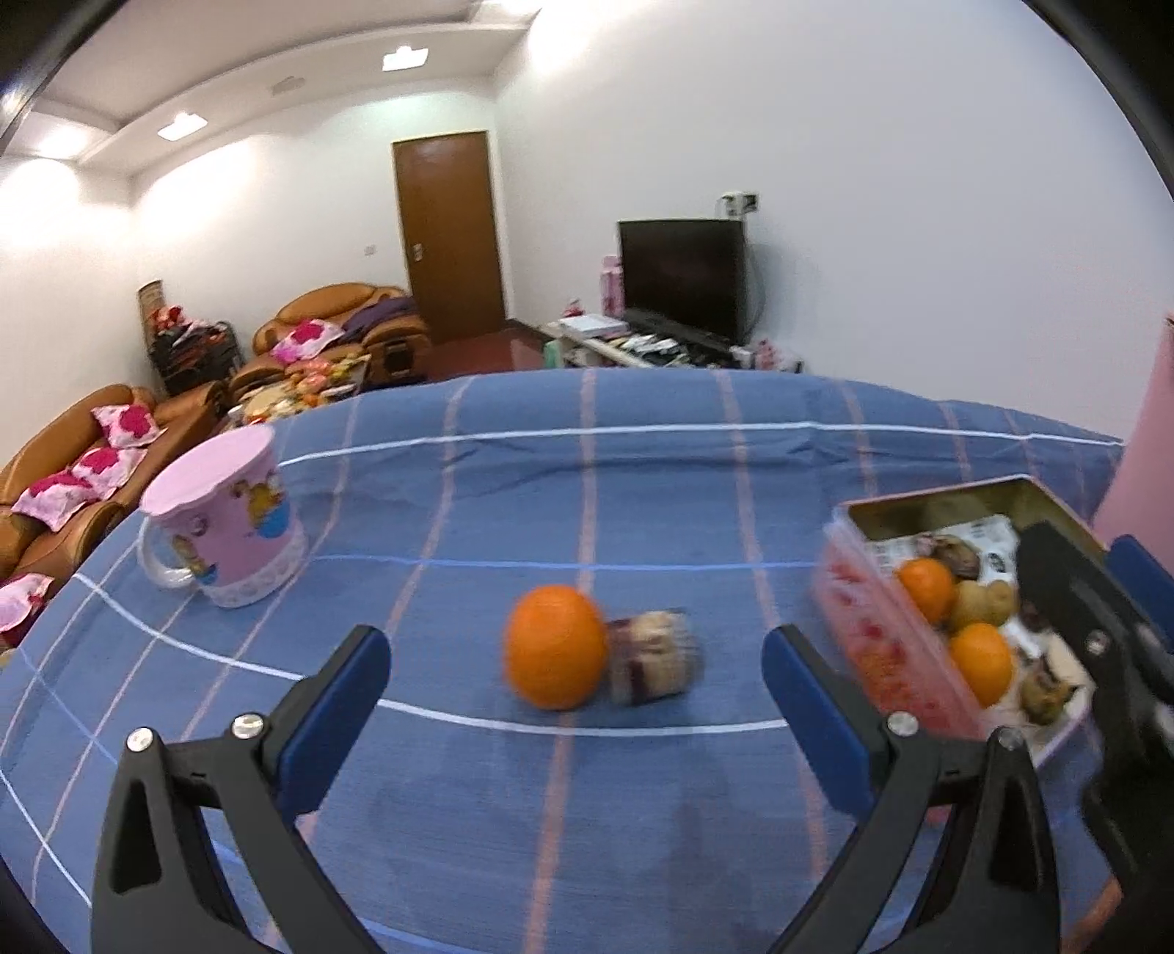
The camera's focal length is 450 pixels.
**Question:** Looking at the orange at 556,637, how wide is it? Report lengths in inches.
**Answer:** 1.4 in

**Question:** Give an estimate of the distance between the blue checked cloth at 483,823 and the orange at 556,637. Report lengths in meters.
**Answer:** 0.073 m

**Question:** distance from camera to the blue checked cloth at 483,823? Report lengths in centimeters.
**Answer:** 12.3 cm

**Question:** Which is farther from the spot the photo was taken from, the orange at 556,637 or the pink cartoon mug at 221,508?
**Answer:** the pink cartoon mug

